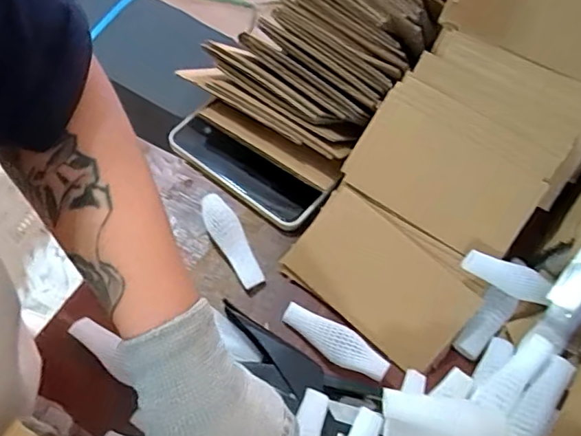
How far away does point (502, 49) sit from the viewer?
18.33 inches

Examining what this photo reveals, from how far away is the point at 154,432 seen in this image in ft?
0.87

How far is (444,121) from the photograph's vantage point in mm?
451

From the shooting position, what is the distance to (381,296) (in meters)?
0.43

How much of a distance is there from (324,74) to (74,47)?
10.08 inches

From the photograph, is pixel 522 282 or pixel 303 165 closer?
pixel 522 282

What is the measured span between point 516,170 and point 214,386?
11.54 inches

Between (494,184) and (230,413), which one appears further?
(494,184)

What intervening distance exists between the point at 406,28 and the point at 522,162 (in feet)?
0.54

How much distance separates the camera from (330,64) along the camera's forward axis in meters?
0.49

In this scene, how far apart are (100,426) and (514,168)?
363 millimetres

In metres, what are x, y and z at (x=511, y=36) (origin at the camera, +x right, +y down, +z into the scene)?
(0.186, -0.154, 0.462)

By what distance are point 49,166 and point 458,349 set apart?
32.0cm

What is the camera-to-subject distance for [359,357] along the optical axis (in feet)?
1.33

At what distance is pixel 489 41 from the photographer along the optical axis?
470 mm

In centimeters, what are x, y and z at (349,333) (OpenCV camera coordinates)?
(4.5, 8.8, 41.5)

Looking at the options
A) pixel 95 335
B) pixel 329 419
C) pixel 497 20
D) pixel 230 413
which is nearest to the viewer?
pixel 230 413

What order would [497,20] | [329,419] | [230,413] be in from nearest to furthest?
[230,413] → [329,419] → [497,20]

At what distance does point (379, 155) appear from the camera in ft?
1.50

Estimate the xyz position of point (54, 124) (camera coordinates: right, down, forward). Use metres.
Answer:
(-0.117, -0.046, 0.270)

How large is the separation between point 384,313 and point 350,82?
20.0 centimetres

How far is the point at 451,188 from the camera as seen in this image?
443 mm

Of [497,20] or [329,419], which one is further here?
[497,20]
